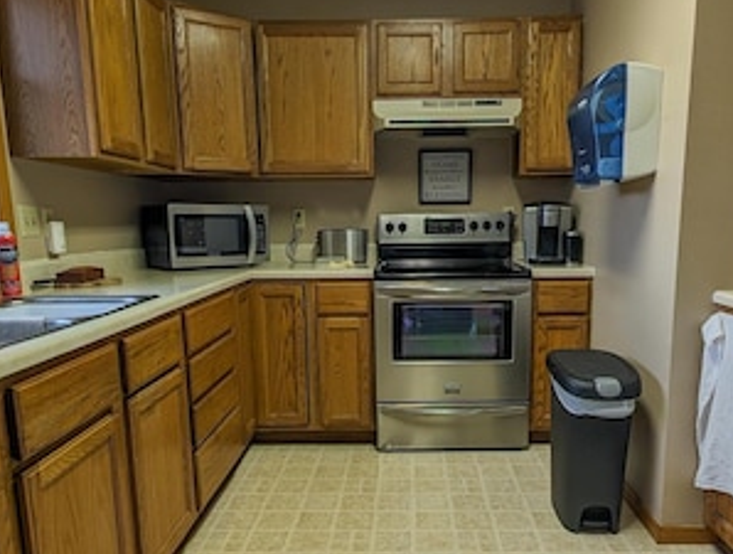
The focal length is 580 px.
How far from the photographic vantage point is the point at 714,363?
1.74 m

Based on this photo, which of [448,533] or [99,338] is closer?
[99,338]

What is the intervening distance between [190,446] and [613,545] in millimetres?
1517

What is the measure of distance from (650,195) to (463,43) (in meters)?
1.43

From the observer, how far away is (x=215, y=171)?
3070 millimetres

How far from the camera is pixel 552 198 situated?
338 cm

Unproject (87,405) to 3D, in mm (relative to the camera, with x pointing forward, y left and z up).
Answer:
(1395, 647, -309)

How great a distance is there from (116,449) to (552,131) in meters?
2.55

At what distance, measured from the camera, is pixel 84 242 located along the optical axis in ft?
8.79

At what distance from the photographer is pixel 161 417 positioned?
5.94ft

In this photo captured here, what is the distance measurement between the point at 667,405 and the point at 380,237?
181 cm

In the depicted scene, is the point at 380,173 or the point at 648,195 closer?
the point at 648,195

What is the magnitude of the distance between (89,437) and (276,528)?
975 mm

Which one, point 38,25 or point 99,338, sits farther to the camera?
point 38,25

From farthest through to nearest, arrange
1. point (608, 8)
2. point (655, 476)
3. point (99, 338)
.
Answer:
point (608, 8), point (655, 476), point (99, 338)

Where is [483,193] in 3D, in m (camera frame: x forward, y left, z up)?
(3.43, -0.70, 0.47)

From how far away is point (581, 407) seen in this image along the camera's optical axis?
1.98m

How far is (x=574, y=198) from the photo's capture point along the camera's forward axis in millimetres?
3232

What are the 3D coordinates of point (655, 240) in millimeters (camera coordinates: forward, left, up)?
(2057, -1050, 122)

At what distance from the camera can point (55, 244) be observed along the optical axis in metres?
2.36

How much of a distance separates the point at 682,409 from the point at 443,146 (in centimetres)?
203

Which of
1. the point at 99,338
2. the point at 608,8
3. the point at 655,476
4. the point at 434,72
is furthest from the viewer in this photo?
the point at 434,72

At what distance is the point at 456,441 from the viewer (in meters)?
2.82
